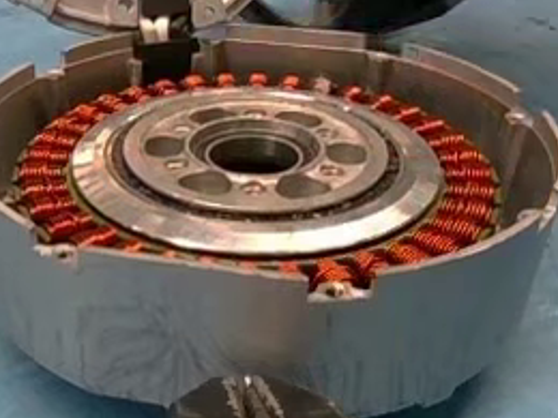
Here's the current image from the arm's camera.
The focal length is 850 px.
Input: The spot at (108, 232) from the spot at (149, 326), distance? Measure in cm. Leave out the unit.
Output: 2.0
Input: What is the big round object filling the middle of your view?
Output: It is an opened electric motor with its outer casing around it.
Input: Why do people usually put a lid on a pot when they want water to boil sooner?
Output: The lid traps heat and steam, so the water warms up faster.
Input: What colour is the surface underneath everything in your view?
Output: Light blue
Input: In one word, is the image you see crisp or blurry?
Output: Blurry
